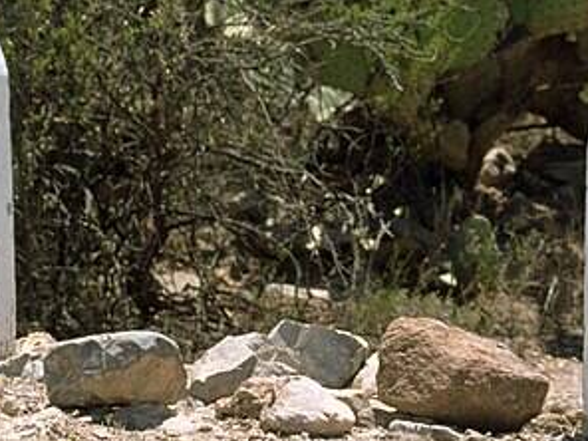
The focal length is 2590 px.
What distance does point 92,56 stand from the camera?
32.0ft

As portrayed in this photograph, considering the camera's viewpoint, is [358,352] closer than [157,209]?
Yes

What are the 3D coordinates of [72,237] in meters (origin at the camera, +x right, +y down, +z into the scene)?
(-0.87, 0.07, 10.13)

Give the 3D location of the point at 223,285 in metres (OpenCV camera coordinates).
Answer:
(-0.30, 0.27, 10.99)

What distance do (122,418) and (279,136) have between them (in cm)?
367

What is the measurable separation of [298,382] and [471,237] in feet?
16.1

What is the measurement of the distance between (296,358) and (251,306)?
2756 millimetres

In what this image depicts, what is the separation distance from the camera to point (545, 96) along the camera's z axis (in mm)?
13489

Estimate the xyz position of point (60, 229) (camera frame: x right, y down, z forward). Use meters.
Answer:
(-0.91, 0.04, 10.12)

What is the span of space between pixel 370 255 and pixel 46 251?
1.85 m

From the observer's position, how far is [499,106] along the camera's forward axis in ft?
42.4

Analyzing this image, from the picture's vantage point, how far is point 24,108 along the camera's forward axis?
9.90 m

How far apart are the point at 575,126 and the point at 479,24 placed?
2088 millimetres

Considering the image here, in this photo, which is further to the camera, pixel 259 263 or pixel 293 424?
pixel 259 263

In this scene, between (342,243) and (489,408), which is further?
(342,243)

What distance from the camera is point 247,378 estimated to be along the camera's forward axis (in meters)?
7.33

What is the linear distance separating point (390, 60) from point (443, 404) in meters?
4.40

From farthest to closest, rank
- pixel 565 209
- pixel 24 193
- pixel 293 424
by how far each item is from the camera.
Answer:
pixel 565 209
pixel 24 193
pixel 293 424

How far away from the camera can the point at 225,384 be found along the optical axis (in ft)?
23.7

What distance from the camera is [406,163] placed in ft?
41.5

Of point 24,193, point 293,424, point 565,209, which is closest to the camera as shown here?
point 293,424

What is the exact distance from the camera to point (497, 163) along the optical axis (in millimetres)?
14476

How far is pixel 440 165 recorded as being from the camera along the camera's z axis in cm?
1286
